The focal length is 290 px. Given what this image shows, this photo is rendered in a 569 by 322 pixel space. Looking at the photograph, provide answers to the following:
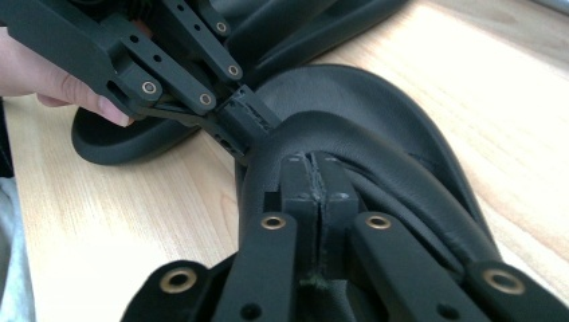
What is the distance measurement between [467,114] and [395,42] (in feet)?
0.240

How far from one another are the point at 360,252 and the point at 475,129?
141 millimetres

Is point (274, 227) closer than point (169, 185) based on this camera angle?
Yes

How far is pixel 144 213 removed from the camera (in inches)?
7.29

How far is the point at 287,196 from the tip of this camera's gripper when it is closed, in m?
0.035

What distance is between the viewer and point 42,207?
0.205 metres

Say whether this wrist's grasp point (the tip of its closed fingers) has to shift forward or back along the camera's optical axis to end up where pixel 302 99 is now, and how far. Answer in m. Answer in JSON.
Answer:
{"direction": "forward", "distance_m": 0.072}

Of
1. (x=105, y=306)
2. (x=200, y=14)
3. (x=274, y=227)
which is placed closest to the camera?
(x=274, y=227)

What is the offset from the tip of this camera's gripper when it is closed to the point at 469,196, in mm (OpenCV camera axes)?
(71, 9, 13)

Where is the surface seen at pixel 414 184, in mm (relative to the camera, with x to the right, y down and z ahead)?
(39, 7, 88)

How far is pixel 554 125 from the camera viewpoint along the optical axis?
0.158 metres

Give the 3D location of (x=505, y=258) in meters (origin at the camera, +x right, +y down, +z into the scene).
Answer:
(0.103, 0.046, 0.135)

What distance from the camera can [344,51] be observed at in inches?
8.34

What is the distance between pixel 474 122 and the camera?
168 millimetres

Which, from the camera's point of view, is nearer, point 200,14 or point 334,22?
point 200,14

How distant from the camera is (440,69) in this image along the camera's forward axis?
189mm

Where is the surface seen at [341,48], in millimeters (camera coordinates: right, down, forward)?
(42, -82, 213)

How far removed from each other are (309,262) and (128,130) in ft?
0.510

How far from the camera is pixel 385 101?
171mm

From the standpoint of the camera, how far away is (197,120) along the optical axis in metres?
0.130

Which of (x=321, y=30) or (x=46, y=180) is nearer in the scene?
(x=321, y=30)

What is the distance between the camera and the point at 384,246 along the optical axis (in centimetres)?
6.2

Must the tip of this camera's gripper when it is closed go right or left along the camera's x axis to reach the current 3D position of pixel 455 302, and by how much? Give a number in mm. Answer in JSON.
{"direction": "right", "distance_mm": 19}

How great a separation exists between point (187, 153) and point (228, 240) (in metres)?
0.070

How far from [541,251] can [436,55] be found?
0.129 meters

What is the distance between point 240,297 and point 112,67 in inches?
3.71

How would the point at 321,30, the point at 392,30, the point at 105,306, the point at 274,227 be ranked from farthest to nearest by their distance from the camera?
the point at 392,30
the point at 321,30
the point at 105,306
the point at 274,227
